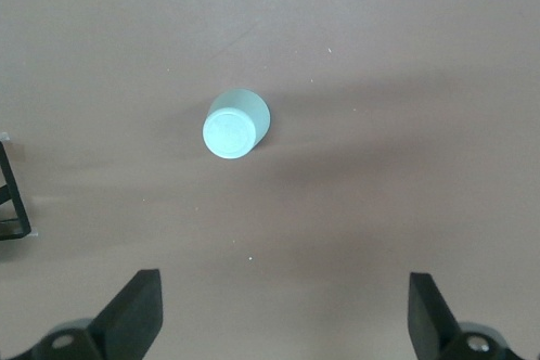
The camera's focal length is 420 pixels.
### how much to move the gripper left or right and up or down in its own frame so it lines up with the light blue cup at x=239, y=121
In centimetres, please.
left by 6.8 / up by 3.5

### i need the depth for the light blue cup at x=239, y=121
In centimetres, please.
44.0

